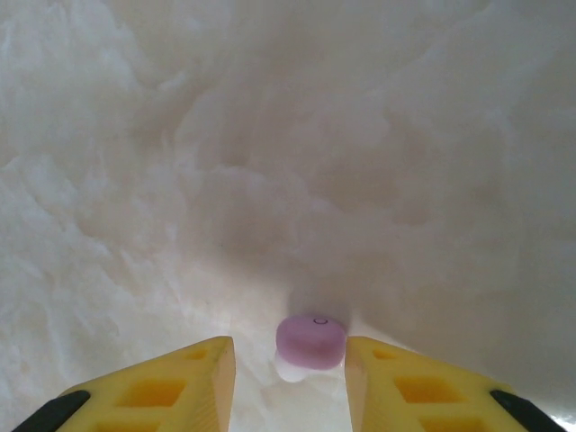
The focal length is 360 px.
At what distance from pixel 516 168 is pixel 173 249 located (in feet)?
0.39

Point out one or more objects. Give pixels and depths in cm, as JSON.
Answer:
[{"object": "pale marbled worktop", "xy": [271, 135], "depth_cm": 11.1}]

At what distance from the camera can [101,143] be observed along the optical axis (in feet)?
0.50

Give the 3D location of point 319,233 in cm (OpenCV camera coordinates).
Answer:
(1.0, 0.4, 10.8)

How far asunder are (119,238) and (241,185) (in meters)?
0.07

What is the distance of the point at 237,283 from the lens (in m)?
0.13

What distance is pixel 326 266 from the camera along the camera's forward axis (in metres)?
0.11

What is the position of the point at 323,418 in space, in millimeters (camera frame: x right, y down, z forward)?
(12, 66, 118)

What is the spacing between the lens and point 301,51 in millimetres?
102

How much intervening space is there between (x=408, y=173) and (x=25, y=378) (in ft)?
0.88

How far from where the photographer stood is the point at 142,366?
73 millimetres

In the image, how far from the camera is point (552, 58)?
2.95 inches

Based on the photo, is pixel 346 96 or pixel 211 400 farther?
pixel 346 96

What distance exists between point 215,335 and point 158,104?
0.09 metres

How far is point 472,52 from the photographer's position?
0.08 metres

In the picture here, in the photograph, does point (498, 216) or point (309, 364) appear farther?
point (309, 364)

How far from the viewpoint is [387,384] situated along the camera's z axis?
0.217 ft

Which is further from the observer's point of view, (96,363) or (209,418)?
(96,363)
